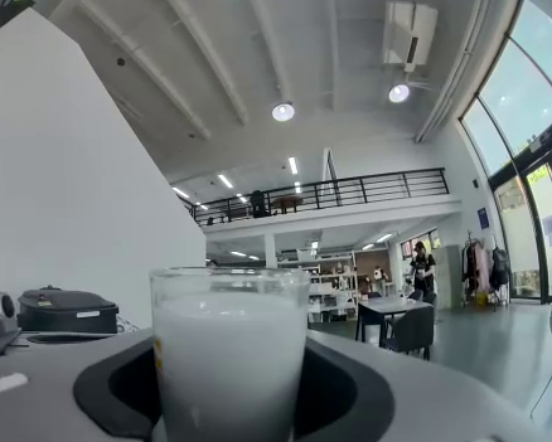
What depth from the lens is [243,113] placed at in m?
5.11

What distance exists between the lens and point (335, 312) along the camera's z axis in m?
4.17

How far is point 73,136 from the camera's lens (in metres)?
1.01

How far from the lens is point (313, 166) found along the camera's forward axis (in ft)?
22.99

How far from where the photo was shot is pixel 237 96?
4604 millimetres

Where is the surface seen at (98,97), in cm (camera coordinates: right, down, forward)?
(-179.9, -141.8, 130.3)

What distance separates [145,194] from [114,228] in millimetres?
650

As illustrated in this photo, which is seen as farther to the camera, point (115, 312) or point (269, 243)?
point (269, 243)

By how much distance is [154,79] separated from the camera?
3.42 meters

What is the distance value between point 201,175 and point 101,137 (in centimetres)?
472.6

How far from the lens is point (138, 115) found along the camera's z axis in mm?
4295

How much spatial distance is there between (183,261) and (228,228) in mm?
2403

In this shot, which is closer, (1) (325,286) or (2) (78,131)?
(2) (78,131)

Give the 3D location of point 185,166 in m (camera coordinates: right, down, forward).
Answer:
(-3.012, -1.924, 5.917)

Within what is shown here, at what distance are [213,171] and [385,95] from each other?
5.56 meters

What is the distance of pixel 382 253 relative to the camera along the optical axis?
7.51m

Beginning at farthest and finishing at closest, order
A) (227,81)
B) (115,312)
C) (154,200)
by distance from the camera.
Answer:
(227,81) > (154,200) > (115,312)

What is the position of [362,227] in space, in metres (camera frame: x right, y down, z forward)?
(2.220, 0.138, 4.841)

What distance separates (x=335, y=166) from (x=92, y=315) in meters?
6.10

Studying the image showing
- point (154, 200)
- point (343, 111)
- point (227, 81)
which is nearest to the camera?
point (154, 200)

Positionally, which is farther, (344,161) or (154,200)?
(344,161)

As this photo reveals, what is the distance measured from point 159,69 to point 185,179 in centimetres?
347.1

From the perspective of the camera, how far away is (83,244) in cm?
102.7
